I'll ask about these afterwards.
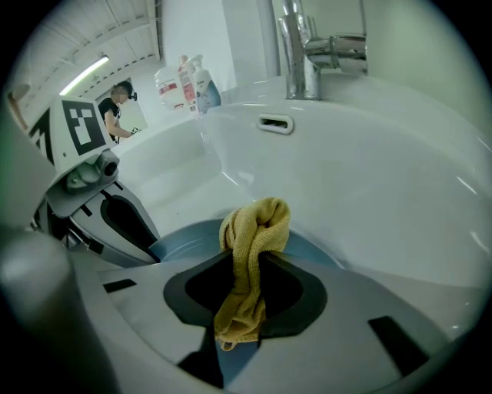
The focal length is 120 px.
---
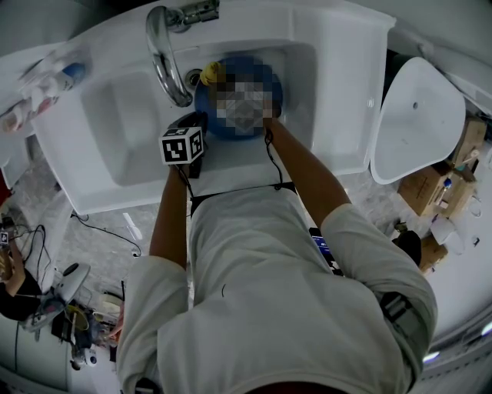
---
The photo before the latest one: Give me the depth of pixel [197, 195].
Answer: ~22.5 cm
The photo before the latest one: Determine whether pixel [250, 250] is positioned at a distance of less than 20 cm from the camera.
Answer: Yes
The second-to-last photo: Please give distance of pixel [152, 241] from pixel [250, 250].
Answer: ~12.2 cm
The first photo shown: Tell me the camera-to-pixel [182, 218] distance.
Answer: ~19.1 cm
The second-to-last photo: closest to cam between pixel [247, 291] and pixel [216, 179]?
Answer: Pixel [247, 291]
